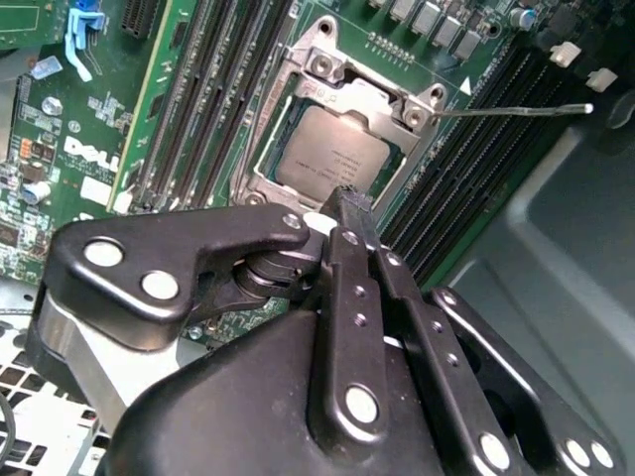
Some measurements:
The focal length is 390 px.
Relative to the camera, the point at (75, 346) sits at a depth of 6.9 centimeters.
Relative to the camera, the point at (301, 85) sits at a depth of 16.2 centimeters.
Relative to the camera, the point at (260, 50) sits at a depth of 16.1 centimeters.
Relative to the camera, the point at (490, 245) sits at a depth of 20.0 centimeters.
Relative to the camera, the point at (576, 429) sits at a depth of 8.8 centimeters.
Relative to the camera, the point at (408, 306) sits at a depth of 9.9 centimeters.
